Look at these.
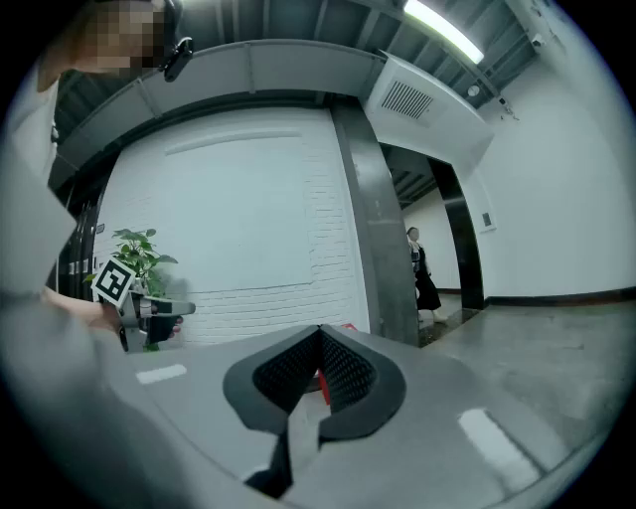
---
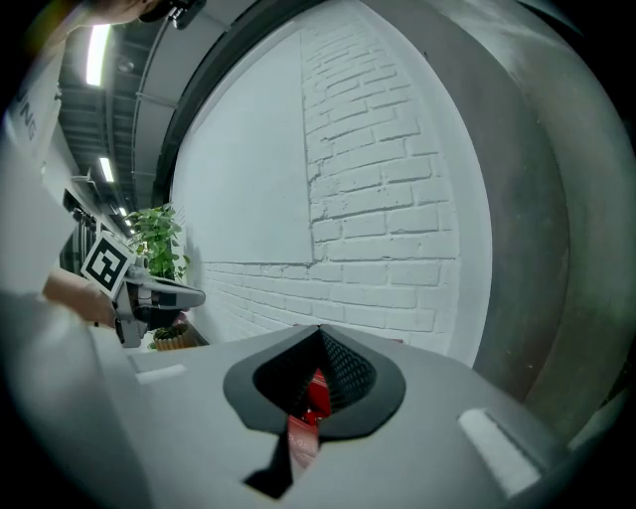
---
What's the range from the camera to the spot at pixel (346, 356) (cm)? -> 7.5
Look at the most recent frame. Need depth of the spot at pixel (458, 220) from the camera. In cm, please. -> 25.0
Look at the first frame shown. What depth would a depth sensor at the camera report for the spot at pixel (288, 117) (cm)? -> 146.7
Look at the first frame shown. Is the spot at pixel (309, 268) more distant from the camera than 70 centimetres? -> yes
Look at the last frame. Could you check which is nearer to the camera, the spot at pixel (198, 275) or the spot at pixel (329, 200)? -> spot at pixel (329, 200)
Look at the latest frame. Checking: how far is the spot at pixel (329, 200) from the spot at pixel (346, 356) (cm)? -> 39.1
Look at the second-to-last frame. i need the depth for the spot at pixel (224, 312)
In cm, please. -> 106.4
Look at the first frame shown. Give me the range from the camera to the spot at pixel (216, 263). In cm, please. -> 111.4
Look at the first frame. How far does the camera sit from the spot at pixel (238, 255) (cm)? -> 115.6
